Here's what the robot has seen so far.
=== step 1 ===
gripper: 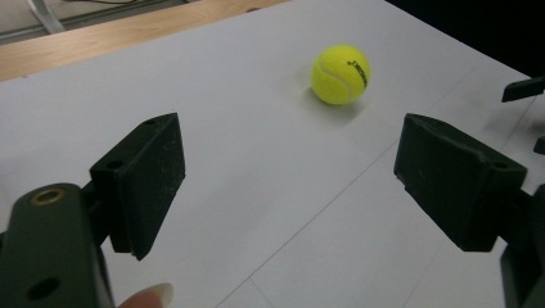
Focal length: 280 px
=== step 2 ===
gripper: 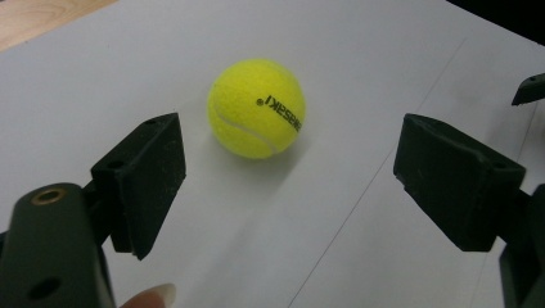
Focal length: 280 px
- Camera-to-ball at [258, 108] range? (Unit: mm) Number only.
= 162
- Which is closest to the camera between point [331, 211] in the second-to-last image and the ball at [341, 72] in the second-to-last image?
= point [331, 211] in the second-to-last image
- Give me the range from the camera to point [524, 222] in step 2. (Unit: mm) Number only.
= 67
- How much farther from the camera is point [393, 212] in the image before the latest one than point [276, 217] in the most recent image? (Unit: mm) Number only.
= 68
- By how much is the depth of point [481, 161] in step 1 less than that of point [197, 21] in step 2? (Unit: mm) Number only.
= 212
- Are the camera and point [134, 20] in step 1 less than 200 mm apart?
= no
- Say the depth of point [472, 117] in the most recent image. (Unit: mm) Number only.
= 264
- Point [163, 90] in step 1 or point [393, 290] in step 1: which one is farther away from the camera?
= point [163, 90] in step 1
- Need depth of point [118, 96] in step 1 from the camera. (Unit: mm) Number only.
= 291
